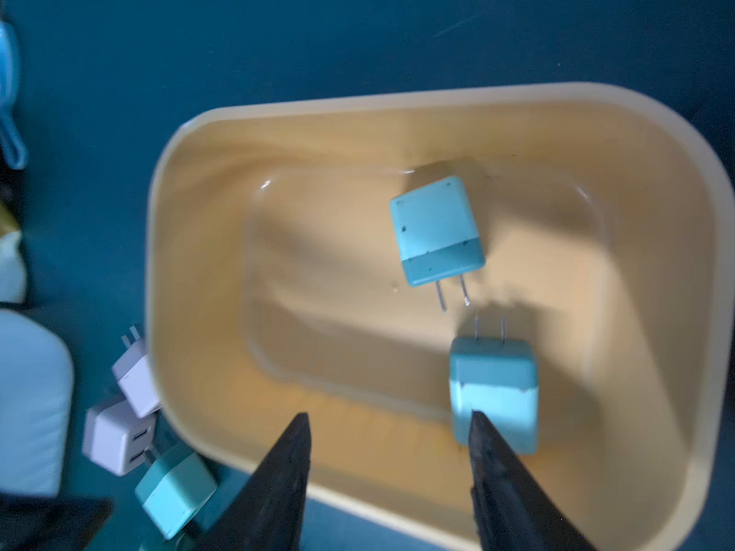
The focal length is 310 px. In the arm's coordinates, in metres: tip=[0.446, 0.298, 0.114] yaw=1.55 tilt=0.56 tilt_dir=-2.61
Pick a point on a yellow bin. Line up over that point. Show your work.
Yellow bin: pixel (289, 320)
Where the gripper would land: (440, 356)
Offset right in the image ≈ -0.104 m
Offset up in the image ≈ 0.014 m
Image right, in the arm's axes = (cos(yaw), sin(yaw)) = (cos(1.55), sin(1.55)) = (0.021, 1.000)
Image up, in the arm's axes = (-sin(yaw), cos(yaw)) = (-1.000, 0.021)
Move = offset right × image right + offset up × image up = -0.104 × (0.021, 1.000) + 0.014 × (-1.000, 0.021) = (-0.016, -0.104) m
Target = tip + move = (0.446, 0.298) + (-0.016, -0.104) = (0.430, 0.194) m
Length of the move = √((-0.016)² + (-0.104)²) = 0.105 m
Already lined up (within 0.02 m)? 0.105 ≥ 0.02, so no
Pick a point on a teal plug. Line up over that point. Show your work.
Teal plug: pixel (494, 377)
Where the gripper would land: (440, 356)
Offset right in the image ≈ 0.029 m
Offset up in the image ≈ 0.000 m
Image right, in the arm's axes = (cos(yaw), sin(yaw)) = (cos(1.55), sin(1.55)) = (0.021, 1.000)
Image up, in the arm's axes = (-sin(yaw), cos(yaw)) = (-1.000, 0.021)
Move = offset right × image right + offset up × image up = 0.029 × (0.021, 1.000) + 0.000 × (-1.000, 0.021) = (0.001, 0.029) m
Target = tip + move = (0.446, 0.298) + (0.001, 0.029) = (0.447, 0.327) m
Length of the move = √(0.001² + 0.029²) = 0.029 m
Already lined up (within 0.02 m)? 0.029 ≥ 0.02, so no
